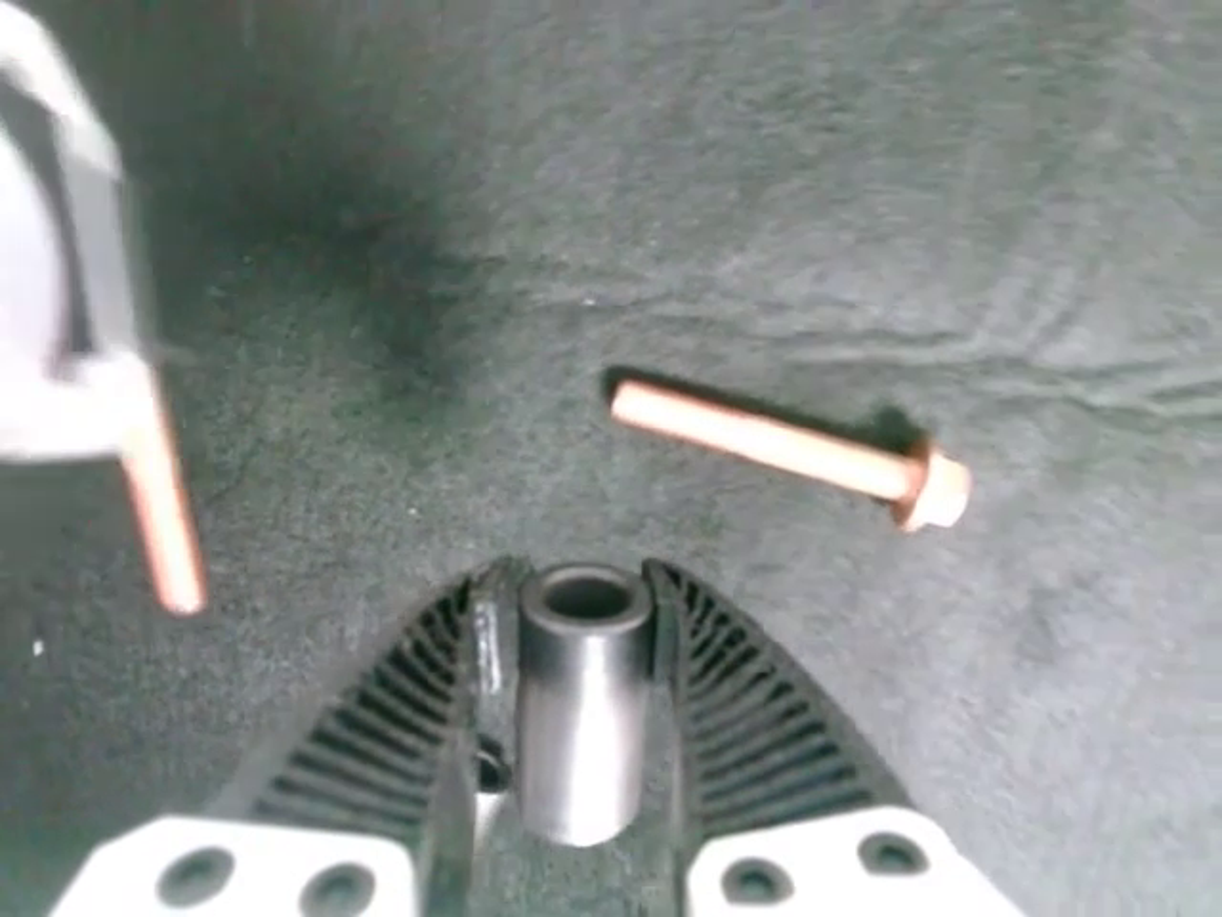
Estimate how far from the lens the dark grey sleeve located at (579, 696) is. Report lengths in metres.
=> 0.120
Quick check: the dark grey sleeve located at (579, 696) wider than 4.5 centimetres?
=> No
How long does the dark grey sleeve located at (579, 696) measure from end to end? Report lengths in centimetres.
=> 4.2
